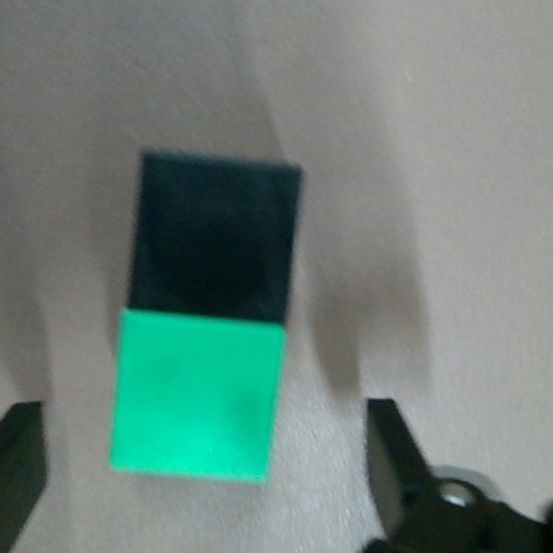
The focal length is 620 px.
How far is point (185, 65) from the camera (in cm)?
15.9
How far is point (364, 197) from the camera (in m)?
0.16
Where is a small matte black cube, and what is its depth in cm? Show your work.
Location: (215, 218)
Opposite edges: (206, 316), (222, 159)
Apparent size = √((222 − 206)² + (316 − 159)²) = 158 px
Actual size ≈ 3.1 cm
Depth = focal length × actual size ÷ apparent size = 620 × 3.1 ÷ 158 = 12.2 cm
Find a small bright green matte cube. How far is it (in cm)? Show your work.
Location: (197, 374)
Opposite edges: (116, 388), (275, 402)
Apparent size = √((275 − 116)² + (402 − 388)²) = 160 px
Actual size ≈ 3.1 cm
Depth = focal length × actual size ÷ apparent size = 620 × 3.1 ÷ 160 = 12.0 cm
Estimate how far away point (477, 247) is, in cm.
16.4
